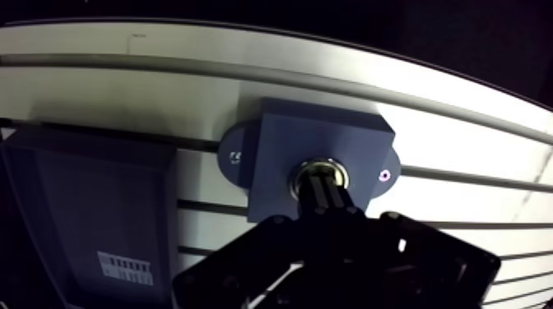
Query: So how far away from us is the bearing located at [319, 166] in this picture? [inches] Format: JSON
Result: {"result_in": 6.8}
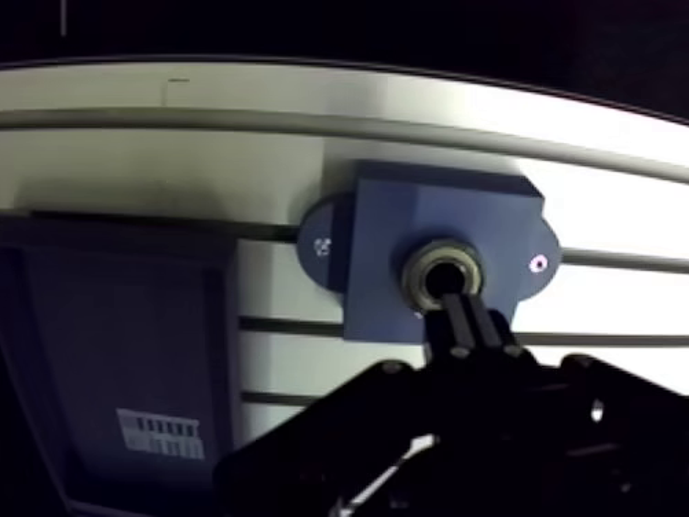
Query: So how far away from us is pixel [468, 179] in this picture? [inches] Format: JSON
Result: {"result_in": 8.1}
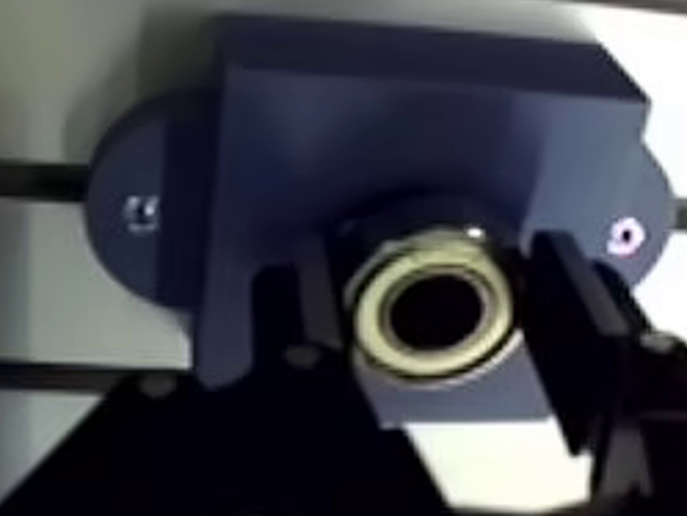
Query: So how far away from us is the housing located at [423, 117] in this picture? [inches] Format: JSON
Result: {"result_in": 6.9}
